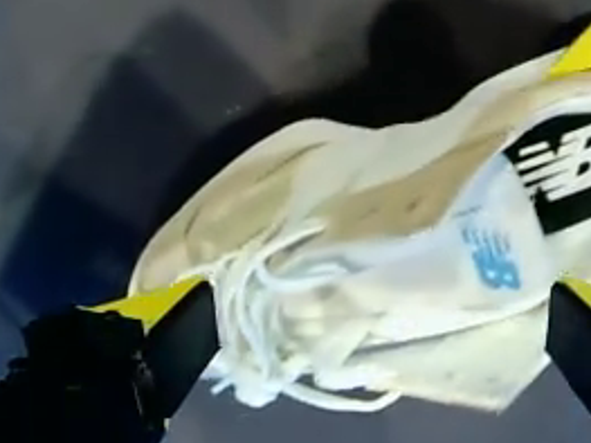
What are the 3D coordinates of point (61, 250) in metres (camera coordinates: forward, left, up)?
(0.296, 0.158, -0.028)

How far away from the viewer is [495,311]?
15.2 cm

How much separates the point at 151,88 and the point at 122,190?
6.3cm

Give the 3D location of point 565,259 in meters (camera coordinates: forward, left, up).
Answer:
(0.174, -0.108, -0.021)

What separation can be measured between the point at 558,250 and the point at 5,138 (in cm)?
33.3

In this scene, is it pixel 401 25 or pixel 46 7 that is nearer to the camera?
pixel 401 25

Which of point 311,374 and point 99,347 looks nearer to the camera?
point 99,347

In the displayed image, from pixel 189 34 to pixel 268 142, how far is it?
7.4cm

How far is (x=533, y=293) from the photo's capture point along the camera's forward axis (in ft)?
0.468

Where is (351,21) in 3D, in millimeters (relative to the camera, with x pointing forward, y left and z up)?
(217, -26, 98)

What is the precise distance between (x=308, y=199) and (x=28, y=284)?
10.00 inches

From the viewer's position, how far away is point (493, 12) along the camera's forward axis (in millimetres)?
202

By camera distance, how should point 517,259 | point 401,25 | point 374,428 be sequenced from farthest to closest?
point 374,428, point 401,25, point 517,259

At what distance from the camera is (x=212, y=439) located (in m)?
0.323

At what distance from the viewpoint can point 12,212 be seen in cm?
29.8

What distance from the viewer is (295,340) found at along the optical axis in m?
0.174

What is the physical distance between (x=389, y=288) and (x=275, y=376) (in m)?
0.058

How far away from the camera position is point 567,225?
0.619 feet

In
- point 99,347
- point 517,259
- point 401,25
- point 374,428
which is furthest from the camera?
point 374,428

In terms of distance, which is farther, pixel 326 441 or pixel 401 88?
pixel 326 441

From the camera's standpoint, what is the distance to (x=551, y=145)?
0.581 ft

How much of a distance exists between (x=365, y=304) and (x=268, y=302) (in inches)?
1.41

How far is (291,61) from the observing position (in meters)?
0.229
